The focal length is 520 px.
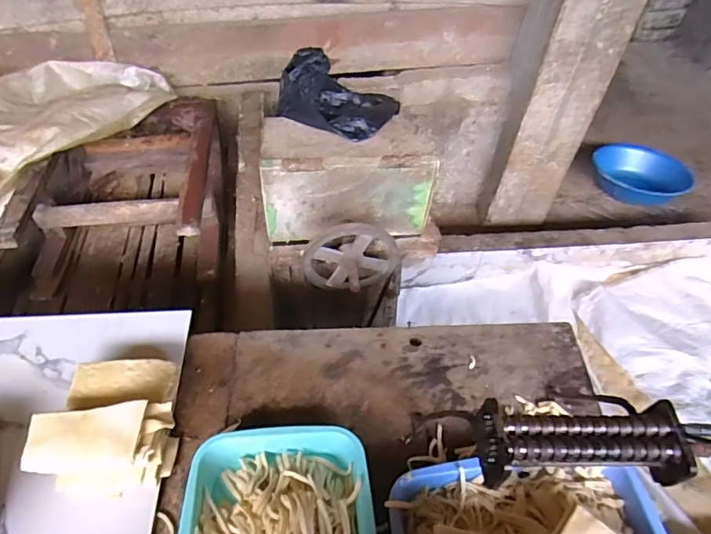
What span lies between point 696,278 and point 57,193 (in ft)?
6.99

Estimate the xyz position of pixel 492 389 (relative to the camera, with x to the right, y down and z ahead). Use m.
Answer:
(0.201, 0.179, 0.757)

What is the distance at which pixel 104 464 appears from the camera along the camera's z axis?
0.58 meters

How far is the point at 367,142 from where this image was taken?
1.00 meters

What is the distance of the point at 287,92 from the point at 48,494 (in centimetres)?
78.4

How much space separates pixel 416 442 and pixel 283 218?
1.881 feet

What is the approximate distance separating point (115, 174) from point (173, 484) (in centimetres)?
117.6

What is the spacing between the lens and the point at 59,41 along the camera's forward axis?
1.54 meters

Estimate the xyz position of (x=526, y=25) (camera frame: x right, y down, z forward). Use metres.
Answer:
(0.553, -0.781, 1.686)

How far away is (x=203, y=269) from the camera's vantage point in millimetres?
1308

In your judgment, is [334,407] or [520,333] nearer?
[334,407]

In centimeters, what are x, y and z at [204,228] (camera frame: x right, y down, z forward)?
(-39.8, -10.1, 135.0)

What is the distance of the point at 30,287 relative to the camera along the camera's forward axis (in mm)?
1305

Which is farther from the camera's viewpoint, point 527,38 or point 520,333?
point 527,38

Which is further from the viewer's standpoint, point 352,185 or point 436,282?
point 436,282

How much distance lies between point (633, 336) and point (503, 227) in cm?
62.6

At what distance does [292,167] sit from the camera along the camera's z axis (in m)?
0.99

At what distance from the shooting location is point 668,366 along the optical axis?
1.69 metres

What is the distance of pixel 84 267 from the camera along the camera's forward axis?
1.34 m

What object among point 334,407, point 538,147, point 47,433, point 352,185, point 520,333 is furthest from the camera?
point 538,147

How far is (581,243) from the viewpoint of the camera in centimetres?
187.3

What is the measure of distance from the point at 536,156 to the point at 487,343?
4.054ft

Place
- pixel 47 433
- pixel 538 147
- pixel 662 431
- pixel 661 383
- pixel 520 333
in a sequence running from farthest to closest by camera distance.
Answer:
pixel 538 147 > pixel 661 383 > pixel 520 333 > pixel 47 433 > pixel 662 431
